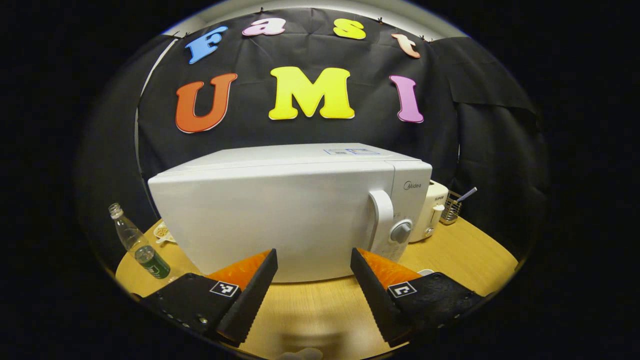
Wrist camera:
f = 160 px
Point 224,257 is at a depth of 7.2 inches.
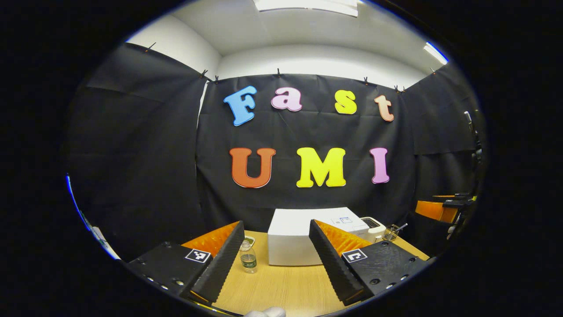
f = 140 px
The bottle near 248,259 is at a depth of 14.7 inches.
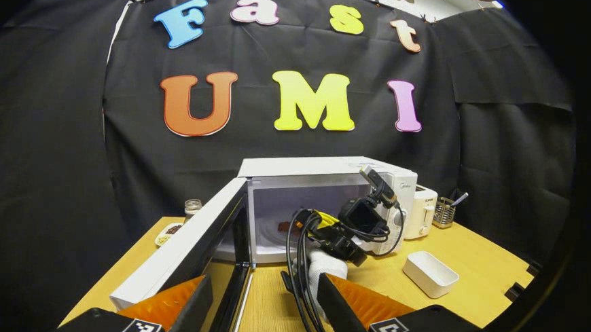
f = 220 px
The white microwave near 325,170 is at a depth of 17.9 inches.
